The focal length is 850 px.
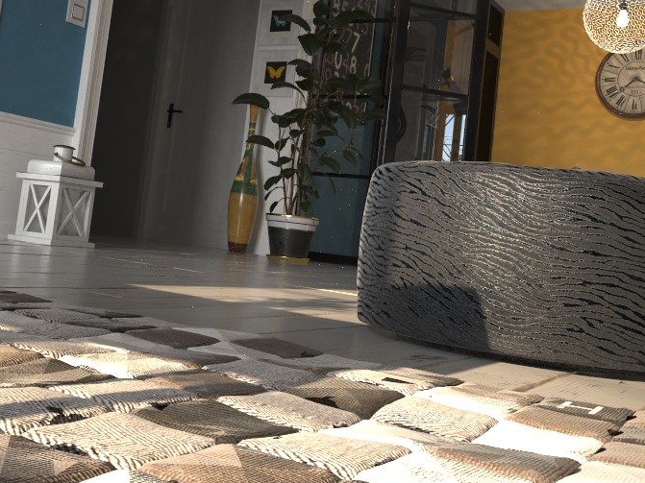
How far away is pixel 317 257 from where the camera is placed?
6.19 metres

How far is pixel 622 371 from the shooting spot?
149 cm

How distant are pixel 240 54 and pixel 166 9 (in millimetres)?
880

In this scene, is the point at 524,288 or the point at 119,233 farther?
the point at 119,233

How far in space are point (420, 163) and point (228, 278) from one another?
1.49 metres

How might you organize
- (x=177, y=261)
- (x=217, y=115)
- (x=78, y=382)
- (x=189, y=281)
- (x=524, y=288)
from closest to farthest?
(x=78, y=382), (x=524, y=288), (x=189, y=281), (x=177, y=261), (x=217, y=115)

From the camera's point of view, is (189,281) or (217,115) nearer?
(189,281)

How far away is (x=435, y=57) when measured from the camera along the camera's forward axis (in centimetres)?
556

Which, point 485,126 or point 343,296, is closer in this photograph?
point 343,296

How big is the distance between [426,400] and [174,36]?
22.3ft

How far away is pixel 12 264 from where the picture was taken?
2448mm

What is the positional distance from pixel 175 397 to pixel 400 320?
0.83 metres

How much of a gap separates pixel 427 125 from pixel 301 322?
3.98m

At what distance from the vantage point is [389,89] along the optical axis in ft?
17.9

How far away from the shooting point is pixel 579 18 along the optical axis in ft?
26.2

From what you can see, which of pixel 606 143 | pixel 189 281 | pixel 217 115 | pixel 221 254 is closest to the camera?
pixel 189 281

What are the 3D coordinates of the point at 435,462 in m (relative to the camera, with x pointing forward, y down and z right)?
(0.64, 0.16, 0.08)

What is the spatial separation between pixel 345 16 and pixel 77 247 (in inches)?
98.1

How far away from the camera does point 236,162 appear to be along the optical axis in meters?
6.85

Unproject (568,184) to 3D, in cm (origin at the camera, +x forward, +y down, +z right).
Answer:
(141, -9, 41)

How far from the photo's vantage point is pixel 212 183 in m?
6.98

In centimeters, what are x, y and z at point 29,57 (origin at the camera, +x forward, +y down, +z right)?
(409, -90, -144)

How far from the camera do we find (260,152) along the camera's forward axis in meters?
6.31
